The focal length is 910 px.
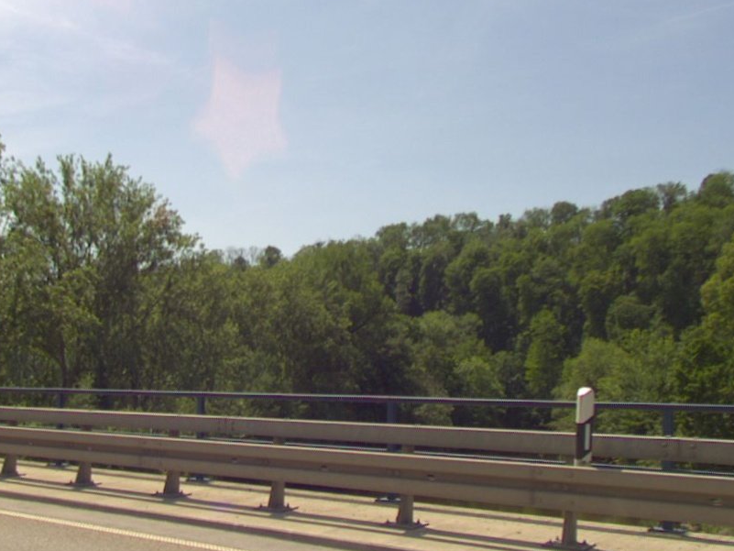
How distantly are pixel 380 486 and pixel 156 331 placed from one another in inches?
2487

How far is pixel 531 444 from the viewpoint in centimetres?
718

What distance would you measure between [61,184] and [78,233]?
18.2 feet

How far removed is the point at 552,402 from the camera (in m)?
8.25

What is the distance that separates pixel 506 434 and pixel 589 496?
827mm

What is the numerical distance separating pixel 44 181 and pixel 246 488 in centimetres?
6329

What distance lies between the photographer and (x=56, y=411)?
11.3 metres

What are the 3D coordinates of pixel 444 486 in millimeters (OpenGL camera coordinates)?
(579, -1580, -7221)

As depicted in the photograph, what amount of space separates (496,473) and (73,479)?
539 centimetres

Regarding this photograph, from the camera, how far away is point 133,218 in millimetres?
67918

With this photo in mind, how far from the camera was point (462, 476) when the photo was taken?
23.6 ft

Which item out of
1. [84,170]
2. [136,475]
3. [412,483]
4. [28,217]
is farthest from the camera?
[84,170]

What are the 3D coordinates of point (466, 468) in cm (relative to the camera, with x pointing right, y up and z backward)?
(73, -142, -712)

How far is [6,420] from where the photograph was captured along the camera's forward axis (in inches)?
404

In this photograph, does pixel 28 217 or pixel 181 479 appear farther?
pixel 28 217

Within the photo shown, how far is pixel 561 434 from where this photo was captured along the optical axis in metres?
7.07

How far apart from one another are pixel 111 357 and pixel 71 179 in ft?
46.0

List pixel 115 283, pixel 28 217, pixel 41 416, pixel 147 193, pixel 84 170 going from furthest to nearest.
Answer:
pixel 147 193 > pixel 84 170 > pixel 115 283 > pixel 28 217 > pixel 41 416

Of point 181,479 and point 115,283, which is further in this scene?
point 115,283

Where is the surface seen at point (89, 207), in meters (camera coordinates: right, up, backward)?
(-21.63, 5.31, -69.58)

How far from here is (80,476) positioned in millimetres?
10492

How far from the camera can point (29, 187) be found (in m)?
57.0

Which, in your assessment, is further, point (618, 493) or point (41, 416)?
point (41, 416)
